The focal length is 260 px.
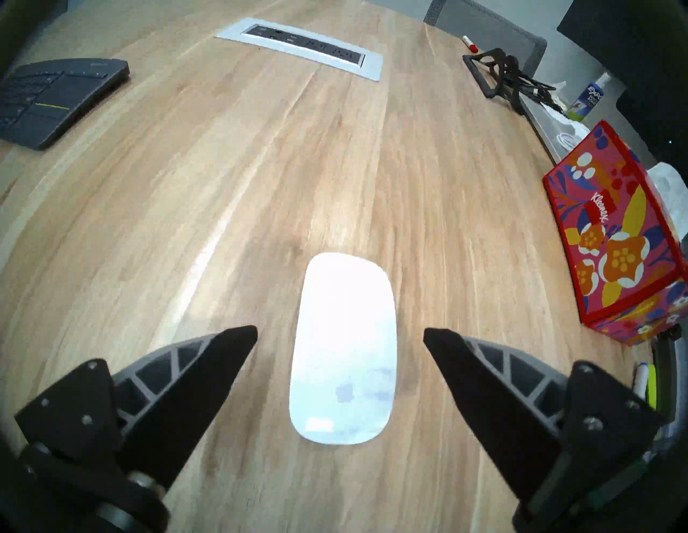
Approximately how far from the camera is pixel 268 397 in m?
0.133

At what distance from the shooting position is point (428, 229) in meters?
0.226

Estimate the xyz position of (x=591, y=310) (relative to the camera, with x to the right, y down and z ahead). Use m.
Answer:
(0.246, 0.049, 0.214)

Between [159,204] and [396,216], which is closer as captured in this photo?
[159,204]

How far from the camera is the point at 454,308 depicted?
0.631ft

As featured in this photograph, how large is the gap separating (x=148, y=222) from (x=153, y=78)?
0.677 ft

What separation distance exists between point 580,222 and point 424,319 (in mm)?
239

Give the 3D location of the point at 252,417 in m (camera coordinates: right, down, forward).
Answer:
(-0.045, 0.081, 0.127)

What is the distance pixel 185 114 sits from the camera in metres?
0.221

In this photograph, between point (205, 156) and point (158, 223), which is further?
point (205, 156)

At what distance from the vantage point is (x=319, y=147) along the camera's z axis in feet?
0.793

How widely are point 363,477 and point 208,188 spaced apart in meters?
0.212

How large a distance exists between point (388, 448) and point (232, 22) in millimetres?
578

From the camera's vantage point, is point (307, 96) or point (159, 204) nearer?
point (159, 204)

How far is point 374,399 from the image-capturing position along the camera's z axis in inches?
5.74

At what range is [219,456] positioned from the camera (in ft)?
0.371

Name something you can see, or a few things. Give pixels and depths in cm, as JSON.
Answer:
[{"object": "glossy white oval mouse", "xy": [344, 350], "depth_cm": 15.5}, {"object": "wooden table", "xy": [261, 186], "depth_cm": 20.1}]

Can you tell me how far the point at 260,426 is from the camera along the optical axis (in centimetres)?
12.6
